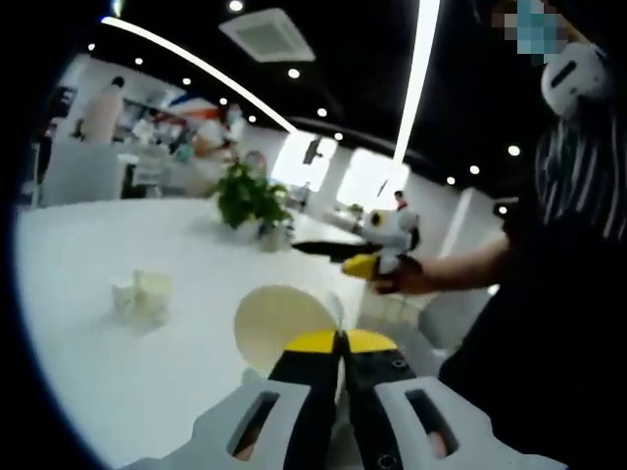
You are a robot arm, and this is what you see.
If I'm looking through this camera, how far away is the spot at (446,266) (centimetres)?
34.8 centimetres.

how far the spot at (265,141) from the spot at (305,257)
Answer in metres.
5.960 metres.

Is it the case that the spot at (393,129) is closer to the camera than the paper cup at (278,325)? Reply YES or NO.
NO.

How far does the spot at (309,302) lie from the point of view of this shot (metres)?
0.114 metres.

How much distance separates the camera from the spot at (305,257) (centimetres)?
96.6 centimetres.

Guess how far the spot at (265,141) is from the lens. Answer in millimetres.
5627 millimetres.

